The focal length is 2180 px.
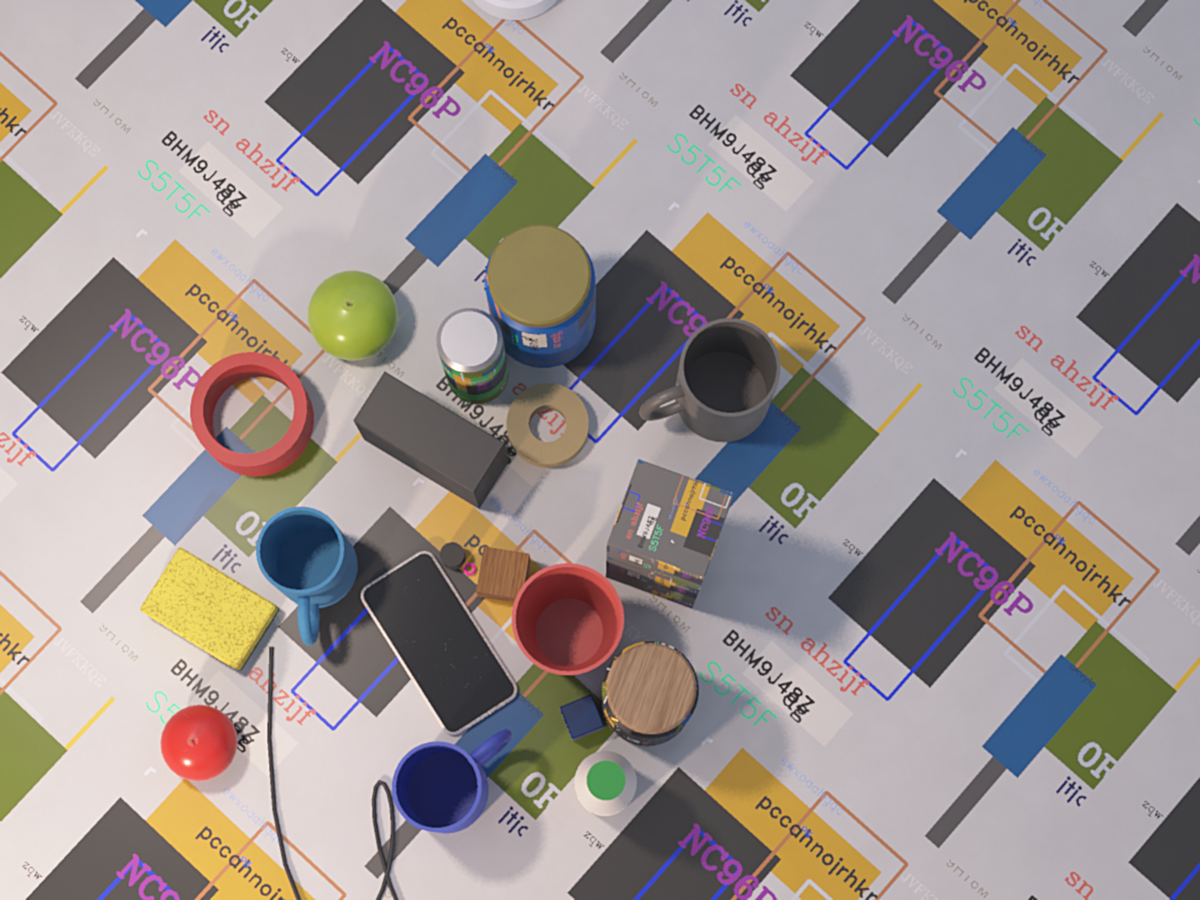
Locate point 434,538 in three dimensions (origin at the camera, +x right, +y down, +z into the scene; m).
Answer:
(-0.140, 0.075, 1.847)

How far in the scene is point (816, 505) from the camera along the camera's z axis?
6.077 feet

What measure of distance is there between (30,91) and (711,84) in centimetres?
59.9

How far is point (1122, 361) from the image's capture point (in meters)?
1.876

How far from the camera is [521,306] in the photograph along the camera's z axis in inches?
68.09

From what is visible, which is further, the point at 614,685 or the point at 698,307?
the point at 698,307

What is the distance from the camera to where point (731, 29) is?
1.930 m

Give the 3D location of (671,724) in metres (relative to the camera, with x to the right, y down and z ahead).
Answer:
(0.055, 0.210, 1.671)

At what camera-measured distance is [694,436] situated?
6.112 feet

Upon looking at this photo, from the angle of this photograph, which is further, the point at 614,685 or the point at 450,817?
the point at 450,817

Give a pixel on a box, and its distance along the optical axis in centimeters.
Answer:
[432, 440], 177.4 centimeters

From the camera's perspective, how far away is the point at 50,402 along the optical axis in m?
1.867

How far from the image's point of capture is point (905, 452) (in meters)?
1.861

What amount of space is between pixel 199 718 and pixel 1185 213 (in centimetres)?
94.5

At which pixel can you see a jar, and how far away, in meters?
[542,295], 1.731 meters

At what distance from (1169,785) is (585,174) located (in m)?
0.717

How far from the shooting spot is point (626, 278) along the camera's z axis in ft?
6.196

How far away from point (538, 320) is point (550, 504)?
0.194 meters

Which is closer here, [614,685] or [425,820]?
[614,685]
